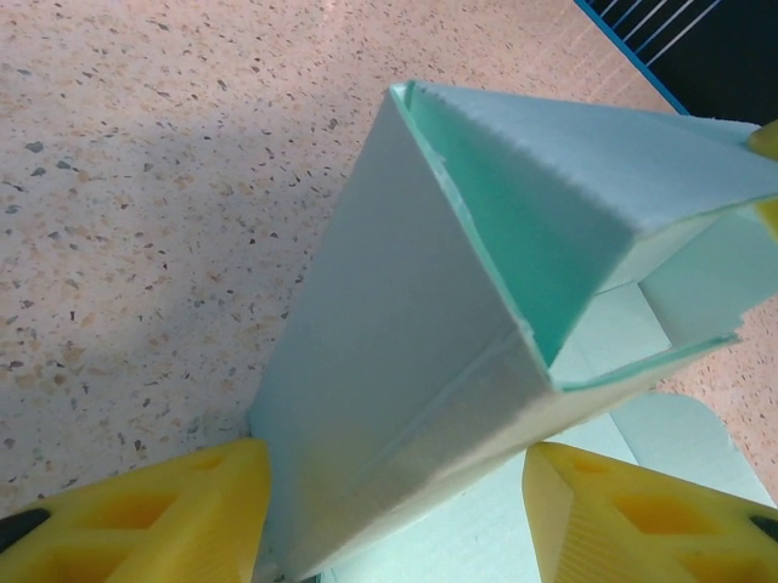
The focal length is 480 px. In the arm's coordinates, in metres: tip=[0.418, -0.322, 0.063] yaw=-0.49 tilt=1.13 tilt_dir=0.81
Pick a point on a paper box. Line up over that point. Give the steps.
Paper box: at (528, 258)
Going straight down, the gripper lands at: (310, 502)
Gap right in the image ≈ -0.013 m (measured in the arm's xy plane; from this camera angle, the point appears right of the landing spot)
Gap up in the image ≈ 0.009 m
Image right, in the arm's axes = (cos(yaw), sin(yaw)) = (cos(-0.49), sin(-0.49)) = (0.882, -0.471)
Image up, in the arm's axes = (-sin(yaw), cos(yaw)) = (0.471, 0.882)
Move = gap right × image right + gap up × image up = -0.013 × (0.882, -0.471) + 0.009 × (0.471, 0.882) = (-0.007, 0.014) m
Target = tip + move = (0.418, -0.322) + (-0.007, 0.014) = (0.411, -0.308) m
Distance to move = √((-0.007)² + 0.014²) = 0.016 m
Lined up before the move (within 0.02 m)? 0.016 < 0.02, so yes
